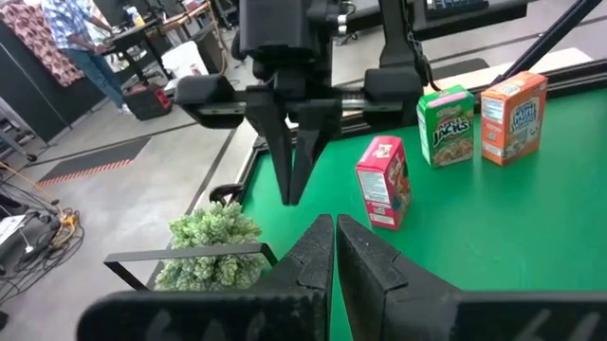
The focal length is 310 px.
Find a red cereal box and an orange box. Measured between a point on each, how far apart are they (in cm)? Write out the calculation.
Red cereal box: pixel (382, 173), depth: about 38.8 cm
Orange box: pixel (513, 100), depth: about 41.7 cm
Gap in the image plane: about 21.2 cm
Depth gap = 41.7 - 38.8 = 2.9 cm
Total distance = sqrt(gap in the image plane^2 + depth gap^2) = sqrt(21.2^2 + 2.9^2) = 21.4 cm
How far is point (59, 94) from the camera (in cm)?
459.0
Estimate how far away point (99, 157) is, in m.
3.501
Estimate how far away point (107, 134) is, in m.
4.050
